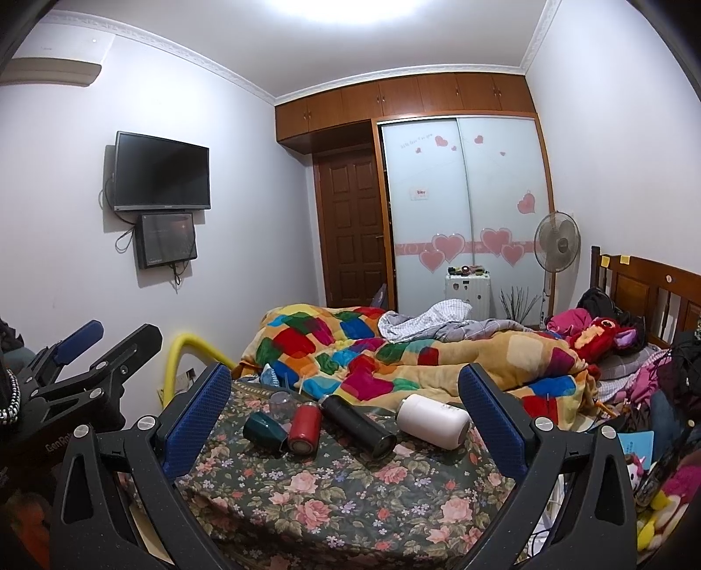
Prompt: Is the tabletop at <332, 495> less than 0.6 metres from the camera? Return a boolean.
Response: True

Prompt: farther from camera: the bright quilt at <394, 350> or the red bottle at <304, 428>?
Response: That would be the bright quilt.

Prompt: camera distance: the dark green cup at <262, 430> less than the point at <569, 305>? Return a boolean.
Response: True

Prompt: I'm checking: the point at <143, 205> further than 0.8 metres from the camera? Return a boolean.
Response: True

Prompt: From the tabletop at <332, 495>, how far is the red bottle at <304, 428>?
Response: Roughly 0.155 metres.

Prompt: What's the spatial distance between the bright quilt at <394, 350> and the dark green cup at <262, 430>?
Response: They're about 0.658 metres apart.

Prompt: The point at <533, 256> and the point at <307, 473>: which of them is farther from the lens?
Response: The point at <533, 256> sits farther back.

